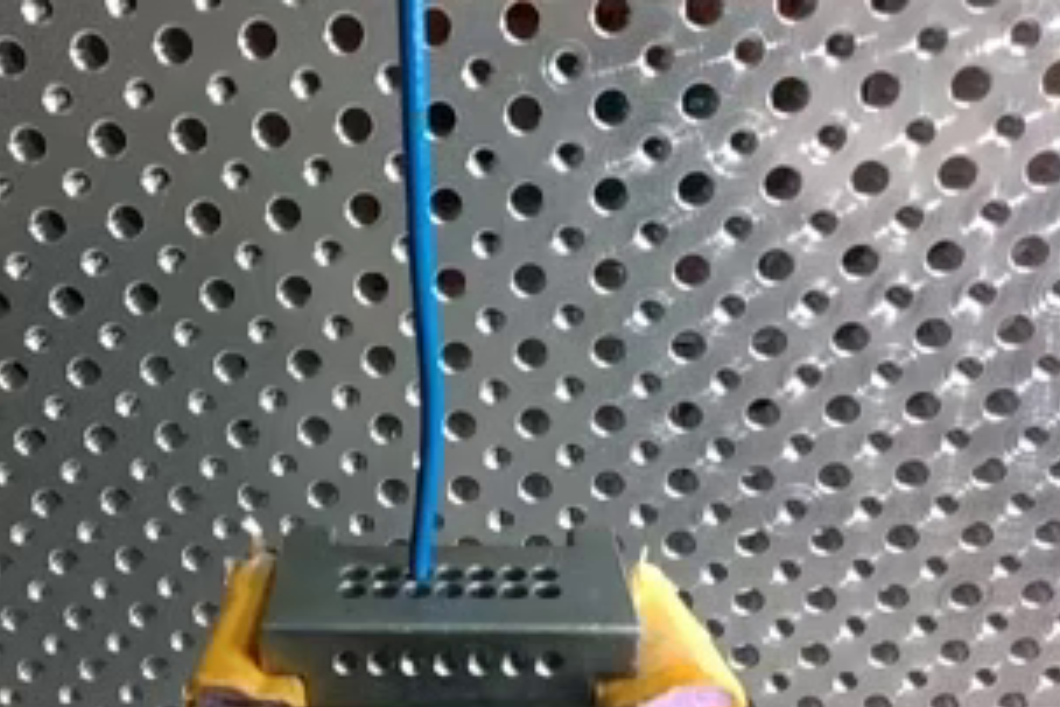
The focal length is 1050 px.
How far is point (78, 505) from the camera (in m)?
0.30
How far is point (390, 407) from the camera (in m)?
0.28
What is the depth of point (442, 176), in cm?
25.5
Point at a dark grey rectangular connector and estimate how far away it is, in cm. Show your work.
Pixel: (505, 635)
Opposite edges: (267, 617), (634, 617)
Size in pixels = 634 - 267 = 367 px
Physical size ~ 4.0 cm
Depth = focal length * physical size / size in pixels = 1050 * 4.0 / 367 = 11.4 cm
